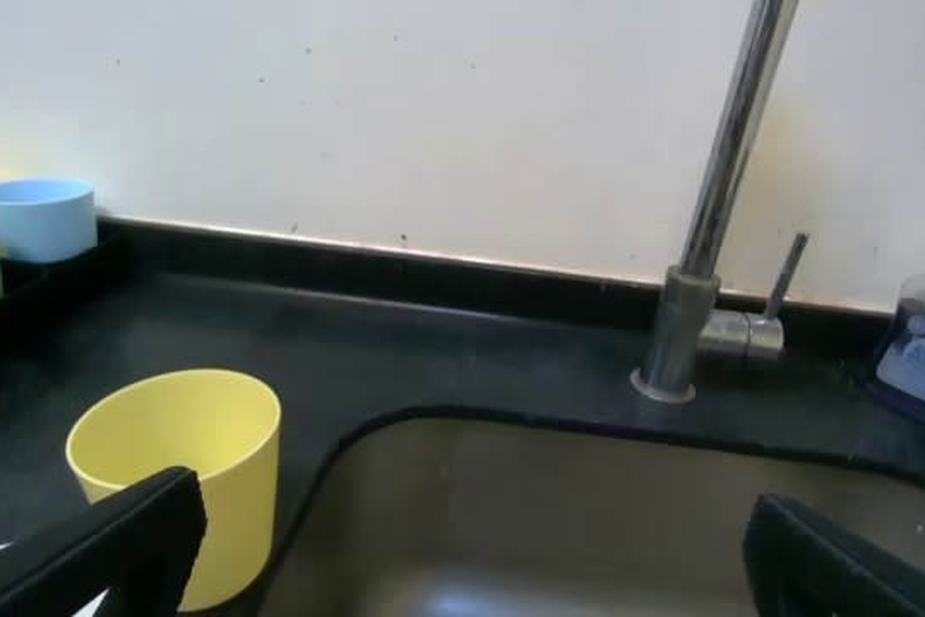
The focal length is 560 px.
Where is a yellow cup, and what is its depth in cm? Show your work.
Pixel: (192, 419)
Opposite edges: (130, 386), (268, 550)
Apparent size = √((268 - 130)² + (550 - 386)²) = 214 px
Real size ≈ 9.7 cm
Distance from the camera = focal length × real size / apparent size = 560 × 9.7 / 214 = 25.4 cm
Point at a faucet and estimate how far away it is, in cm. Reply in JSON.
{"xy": [691, 328], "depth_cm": 41.5}
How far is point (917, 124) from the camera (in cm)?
47.4
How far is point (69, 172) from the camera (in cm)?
53.4
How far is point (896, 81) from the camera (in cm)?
46.2
